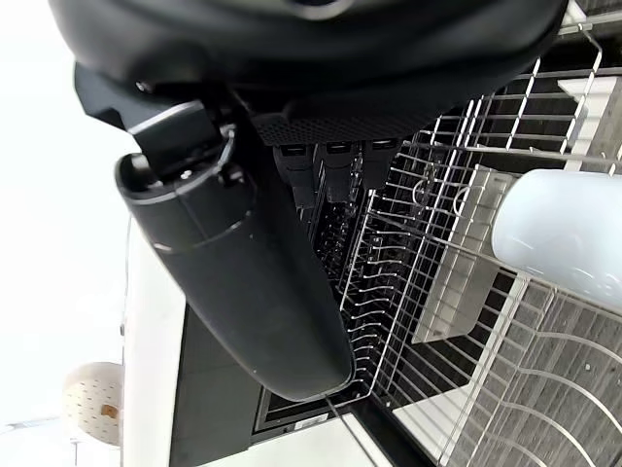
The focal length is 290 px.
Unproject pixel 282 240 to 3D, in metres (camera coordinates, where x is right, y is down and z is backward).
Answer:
(-0.006, 0.000, -0.070)

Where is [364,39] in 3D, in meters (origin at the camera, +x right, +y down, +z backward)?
(0.008, -0.029, -0.043)

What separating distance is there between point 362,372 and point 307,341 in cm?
40.1

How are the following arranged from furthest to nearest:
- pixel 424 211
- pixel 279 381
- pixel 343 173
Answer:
pixel 424 211 > pixel 343 173 > pixel 279 381

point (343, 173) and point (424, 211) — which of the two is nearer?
point (343, 173)

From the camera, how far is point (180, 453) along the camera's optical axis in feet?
0.964

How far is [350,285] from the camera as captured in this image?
41.1 centimetres

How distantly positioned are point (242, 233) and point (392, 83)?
4.0 centimetres

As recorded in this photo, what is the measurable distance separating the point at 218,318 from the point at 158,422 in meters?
0.264

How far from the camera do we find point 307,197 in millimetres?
139

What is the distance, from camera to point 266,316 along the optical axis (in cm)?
7.6

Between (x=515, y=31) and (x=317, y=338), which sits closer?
(x=515, y=31)

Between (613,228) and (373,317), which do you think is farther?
(373,317)

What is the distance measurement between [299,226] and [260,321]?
27 mm

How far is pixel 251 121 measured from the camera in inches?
2.44

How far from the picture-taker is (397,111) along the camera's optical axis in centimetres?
6.0

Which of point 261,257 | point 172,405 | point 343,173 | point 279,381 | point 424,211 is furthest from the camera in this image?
point 424,211

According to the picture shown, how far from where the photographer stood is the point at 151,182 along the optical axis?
6.1 centimetres

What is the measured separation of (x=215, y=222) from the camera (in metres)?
0.060

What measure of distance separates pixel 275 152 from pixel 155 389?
254mm

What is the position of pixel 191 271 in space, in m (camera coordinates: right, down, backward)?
(-0.026, 0.007, -0.066)

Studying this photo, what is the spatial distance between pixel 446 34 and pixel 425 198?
38.3 centimetres

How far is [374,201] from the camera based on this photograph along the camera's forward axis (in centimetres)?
39.2
